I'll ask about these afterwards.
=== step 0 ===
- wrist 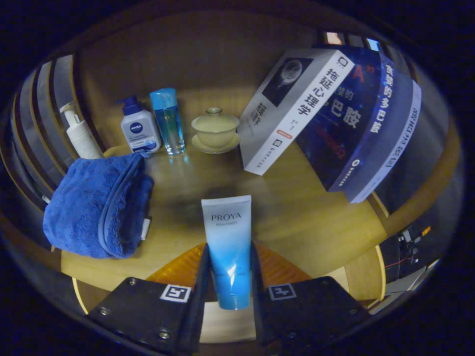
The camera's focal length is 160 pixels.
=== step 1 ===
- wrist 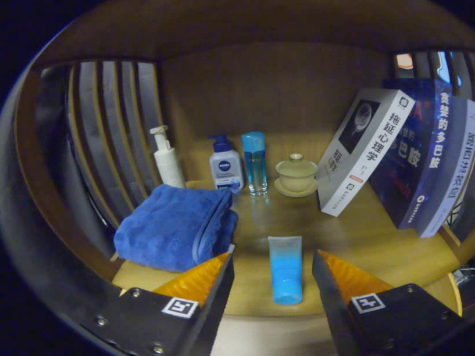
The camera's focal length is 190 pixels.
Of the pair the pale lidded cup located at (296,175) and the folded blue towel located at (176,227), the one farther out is the pale lidded cup.
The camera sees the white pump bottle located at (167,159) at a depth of 351 millimetres.
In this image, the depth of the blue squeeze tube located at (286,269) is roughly 184 millimetres.
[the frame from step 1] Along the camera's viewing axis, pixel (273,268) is 194 millimetres out.
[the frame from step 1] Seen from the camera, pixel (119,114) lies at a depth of 258 millimetres.
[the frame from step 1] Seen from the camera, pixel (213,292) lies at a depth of 85 millimetres.
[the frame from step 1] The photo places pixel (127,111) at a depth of 279 millimetres.
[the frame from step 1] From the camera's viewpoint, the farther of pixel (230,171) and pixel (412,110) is pixel (230,171).
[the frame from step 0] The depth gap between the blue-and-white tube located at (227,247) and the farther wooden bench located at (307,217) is 77 millimetres.
